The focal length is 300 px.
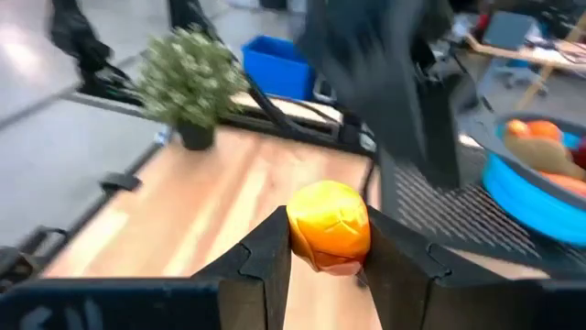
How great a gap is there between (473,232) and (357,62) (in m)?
0.289

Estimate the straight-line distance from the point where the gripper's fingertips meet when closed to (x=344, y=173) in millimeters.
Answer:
495

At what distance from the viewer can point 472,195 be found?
14.87 inches

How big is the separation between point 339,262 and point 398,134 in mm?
59

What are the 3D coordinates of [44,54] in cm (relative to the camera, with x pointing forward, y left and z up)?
(267.5, 228.4, 102.5)

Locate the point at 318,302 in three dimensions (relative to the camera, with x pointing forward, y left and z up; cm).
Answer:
(38.6, -3.2, -17.8)

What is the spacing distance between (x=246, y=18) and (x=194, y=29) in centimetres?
392.9

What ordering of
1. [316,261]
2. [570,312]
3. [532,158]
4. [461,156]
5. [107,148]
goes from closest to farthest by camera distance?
[570,312], [316,261], [461,156], [532,158], [107,148]

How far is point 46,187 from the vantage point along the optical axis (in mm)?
1546

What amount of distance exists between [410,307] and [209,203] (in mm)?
458

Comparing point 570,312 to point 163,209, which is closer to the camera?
point 570,312

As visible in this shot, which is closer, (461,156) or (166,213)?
(461,156)

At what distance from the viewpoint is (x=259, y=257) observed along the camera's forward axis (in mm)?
67

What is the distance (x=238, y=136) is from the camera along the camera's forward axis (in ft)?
2.127

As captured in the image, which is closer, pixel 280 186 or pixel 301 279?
pixel 301 279

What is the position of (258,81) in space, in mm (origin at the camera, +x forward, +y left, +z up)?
(2337, 280, 676)

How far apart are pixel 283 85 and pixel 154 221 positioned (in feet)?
6.462

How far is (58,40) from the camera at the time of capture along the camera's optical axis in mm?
604

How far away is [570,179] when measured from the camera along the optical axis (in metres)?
0.329

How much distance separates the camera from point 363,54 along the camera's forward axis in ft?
0.434

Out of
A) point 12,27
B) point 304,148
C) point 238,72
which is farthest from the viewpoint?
point 12,27

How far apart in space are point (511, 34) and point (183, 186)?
2.173 m

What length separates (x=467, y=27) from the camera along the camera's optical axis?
195.5 centimetres

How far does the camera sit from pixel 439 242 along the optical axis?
313mm

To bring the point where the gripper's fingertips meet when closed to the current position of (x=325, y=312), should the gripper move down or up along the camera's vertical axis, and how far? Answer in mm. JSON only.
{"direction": "down", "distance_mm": 168}

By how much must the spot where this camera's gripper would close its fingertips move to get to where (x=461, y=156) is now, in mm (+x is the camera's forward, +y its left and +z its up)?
(41, -75, 24)

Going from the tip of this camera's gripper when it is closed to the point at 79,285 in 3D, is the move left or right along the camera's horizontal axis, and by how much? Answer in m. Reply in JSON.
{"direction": "left", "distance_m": 0.036}
